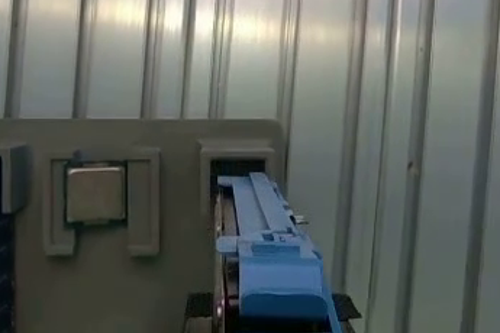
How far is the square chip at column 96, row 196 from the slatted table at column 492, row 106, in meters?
0.237 meters
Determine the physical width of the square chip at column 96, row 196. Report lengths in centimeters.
3.2 centimeters
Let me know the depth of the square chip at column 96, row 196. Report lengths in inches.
12.6 inches
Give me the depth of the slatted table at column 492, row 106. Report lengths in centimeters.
34.2 centimeters
